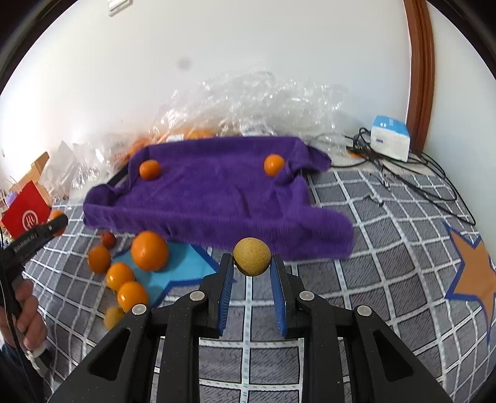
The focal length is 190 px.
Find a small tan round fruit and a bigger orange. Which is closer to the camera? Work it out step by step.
Small tan round fruit: pixel (252, 254), depth ≈ 11.0 cm
Bigger orange: pixel (148, 248), depth ≈ 16.6 cm
Comparison: 11.0 < 16.6
Answer: small tan round fruit
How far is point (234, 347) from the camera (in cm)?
12.1
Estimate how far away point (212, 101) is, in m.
0.383
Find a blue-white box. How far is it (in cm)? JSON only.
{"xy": [390, 137], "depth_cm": 28.5}
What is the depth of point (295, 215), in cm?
16.9
